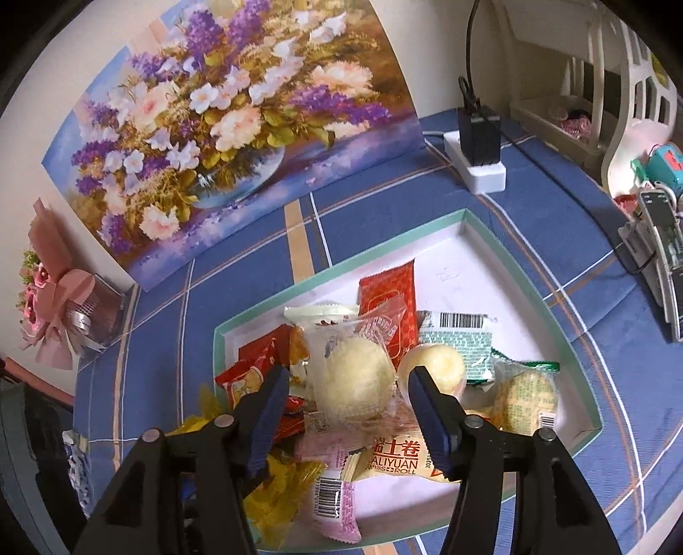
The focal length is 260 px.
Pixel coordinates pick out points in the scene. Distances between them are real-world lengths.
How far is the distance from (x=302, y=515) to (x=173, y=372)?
26.8 cm

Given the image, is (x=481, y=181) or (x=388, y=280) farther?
(x=481, y=181)

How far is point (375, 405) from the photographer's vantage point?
0.144m

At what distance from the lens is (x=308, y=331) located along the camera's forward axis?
0.205 meters

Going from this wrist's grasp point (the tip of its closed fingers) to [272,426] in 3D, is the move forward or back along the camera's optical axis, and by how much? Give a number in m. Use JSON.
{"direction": "back", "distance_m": 0.044}

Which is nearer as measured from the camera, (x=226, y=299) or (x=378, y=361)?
(x=378, y=361)

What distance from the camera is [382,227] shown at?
0.943 feet

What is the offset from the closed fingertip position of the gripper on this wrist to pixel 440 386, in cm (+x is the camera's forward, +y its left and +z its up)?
(0.4, -5.1, -1.1)

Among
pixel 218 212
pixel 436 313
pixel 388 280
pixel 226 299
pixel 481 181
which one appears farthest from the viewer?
pixel 218 212

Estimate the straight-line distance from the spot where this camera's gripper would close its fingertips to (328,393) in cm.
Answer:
2.6

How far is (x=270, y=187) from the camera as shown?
0.352m

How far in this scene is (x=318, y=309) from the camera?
9.21 inches

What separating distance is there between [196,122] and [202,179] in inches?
3.57

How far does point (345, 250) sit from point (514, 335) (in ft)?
0.639

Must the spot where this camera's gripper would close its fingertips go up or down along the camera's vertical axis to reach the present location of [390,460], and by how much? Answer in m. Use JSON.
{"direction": "down", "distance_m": 0.061}

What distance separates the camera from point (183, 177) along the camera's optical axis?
30.4 centimetres

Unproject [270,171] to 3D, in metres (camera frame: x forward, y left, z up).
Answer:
(0.335, 0.109, 0.185)

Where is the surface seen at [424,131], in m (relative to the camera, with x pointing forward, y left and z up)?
(0.364, -0.133, 0.287)

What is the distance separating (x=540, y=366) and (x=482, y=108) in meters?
0.261

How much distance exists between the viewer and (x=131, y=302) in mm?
450

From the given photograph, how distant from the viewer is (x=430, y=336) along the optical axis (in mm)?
179

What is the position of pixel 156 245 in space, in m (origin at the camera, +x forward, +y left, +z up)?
(0.369, 0.336, 0.097)

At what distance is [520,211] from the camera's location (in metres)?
0.235

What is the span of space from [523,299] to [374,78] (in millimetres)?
326

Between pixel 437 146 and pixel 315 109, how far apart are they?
189 mm

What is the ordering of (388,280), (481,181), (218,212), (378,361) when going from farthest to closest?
(218,212)
(481,181)
(388,280)
(378,361)

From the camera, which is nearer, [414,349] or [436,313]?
[414,349]
